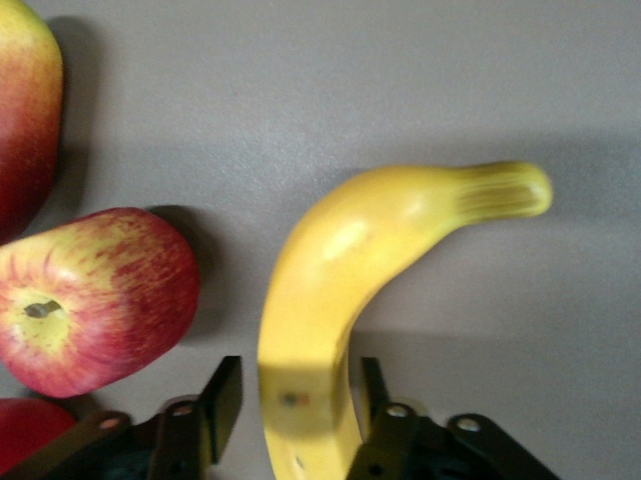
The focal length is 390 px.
Along the viewing direction, how far away is the yellow banana at (342, 271)?
[A] 7.0 cm [B] 12.6 cm
B
Would you say the yellow banana at (342, 271) is left or right of the gripper?
[A] right [B] left
A
Seen from my wrist camera, is the yellow banana at (342, 271) above or below my line, and how far?
[A] 5.6 cm up [B] 5.6 cm down
A
